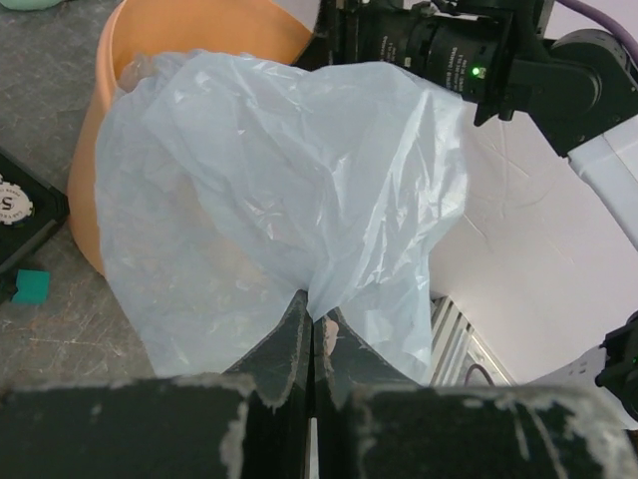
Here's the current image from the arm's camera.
Q1. i need the depth for pixel column 349, row 31
Use m.
A1. 0.335

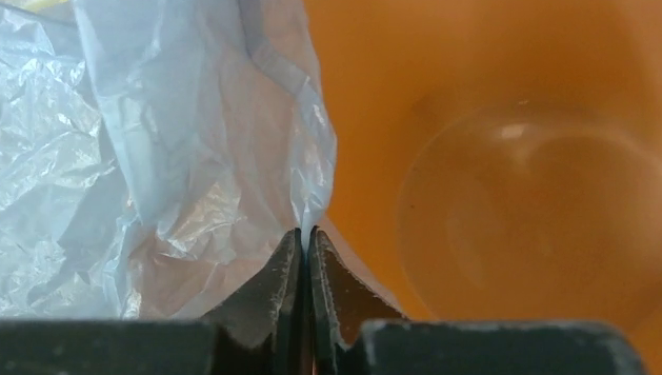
Q2. i need the depth for pixel column 285, row 315
Use m.
A2. 0.082

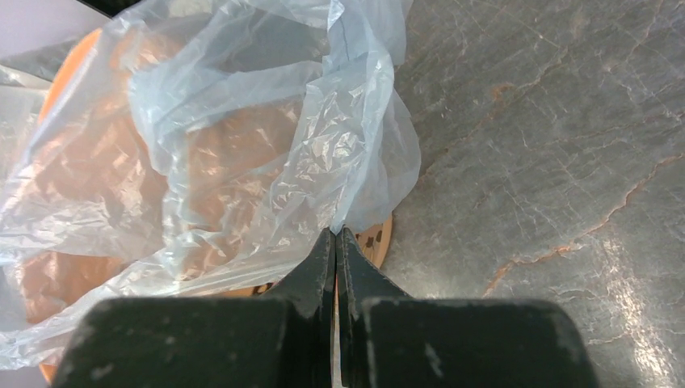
Q3. i need the depth for pixel column 445, row 98
Use m.
A3. 0.346

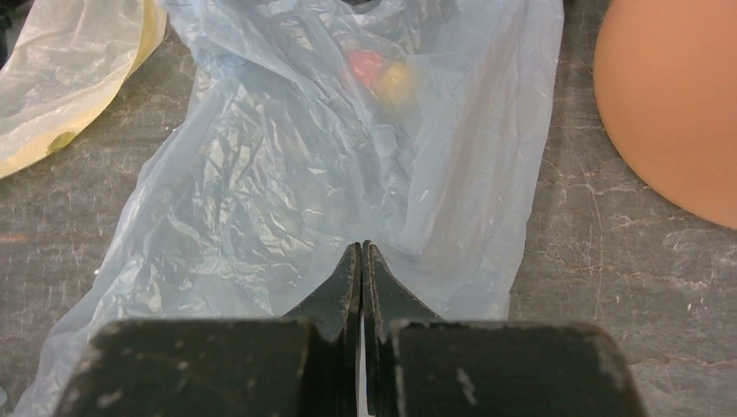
Q4. i need the depth for pixel column 618, row 234
Use m.
A4. 0.242

